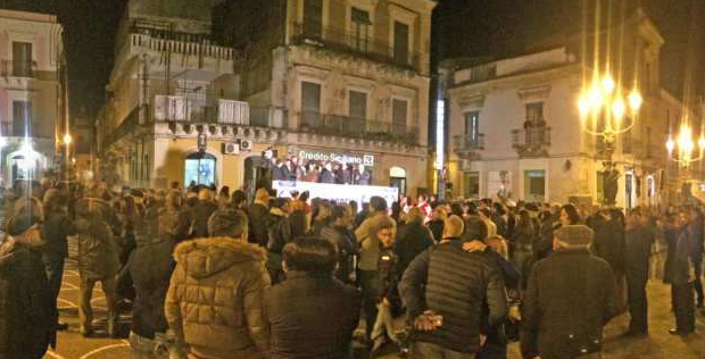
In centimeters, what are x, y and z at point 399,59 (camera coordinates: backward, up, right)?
(-2315, 589, 232)

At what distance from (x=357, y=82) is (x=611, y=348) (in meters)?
17.3

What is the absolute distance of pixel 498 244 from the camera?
5.05 metres

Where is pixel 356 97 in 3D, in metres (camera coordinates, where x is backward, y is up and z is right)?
(-21.85, 3.82, 0.18)

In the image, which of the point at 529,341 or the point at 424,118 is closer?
the point at 529,341

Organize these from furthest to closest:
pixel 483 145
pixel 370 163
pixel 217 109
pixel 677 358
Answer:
pixel 483 145
pixel 370 163
pixel 217 109
pixel 677 358

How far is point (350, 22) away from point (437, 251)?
762 inches

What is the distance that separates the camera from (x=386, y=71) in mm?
22420

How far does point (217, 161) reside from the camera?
18.6 m

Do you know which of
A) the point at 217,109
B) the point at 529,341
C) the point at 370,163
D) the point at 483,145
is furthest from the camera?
the point at 483,145

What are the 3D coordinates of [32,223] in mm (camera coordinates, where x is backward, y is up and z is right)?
(-3977, -368, -2693)

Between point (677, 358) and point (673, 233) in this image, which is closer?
point (677, 358)

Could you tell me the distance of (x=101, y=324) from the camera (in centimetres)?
611

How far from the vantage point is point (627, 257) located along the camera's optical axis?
641 centimetres

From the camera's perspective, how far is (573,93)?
2281cm

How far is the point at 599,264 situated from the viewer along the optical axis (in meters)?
3.46

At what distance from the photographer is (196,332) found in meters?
2.63

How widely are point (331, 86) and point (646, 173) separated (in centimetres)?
2227

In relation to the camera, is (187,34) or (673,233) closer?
(673,233)

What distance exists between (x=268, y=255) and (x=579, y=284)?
3.88 meters

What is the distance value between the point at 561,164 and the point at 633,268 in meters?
18.6

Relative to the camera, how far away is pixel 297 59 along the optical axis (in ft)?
64.6

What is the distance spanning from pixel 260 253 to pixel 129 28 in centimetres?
2207
